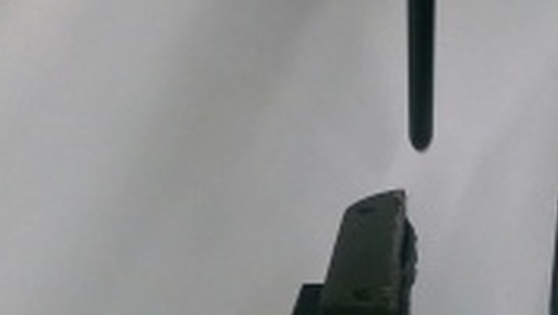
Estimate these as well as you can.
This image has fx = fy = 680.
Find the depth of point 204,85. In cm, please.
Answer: It's roughly 21.4 centimeters from the lens.
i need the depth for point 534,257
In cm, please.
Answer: It's roughly 17.3 centimeters from the lens.
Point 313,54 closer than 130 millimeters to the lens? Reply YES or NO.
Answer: NO.
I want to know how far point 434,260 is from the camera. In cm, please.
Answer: Roughly 17.7 centimeters from the viewpoint.
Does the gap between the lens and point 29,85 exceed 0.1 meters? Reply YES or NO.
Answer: YES.
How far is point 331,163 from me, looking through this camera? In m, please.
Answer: Depth: 0.196 meters.
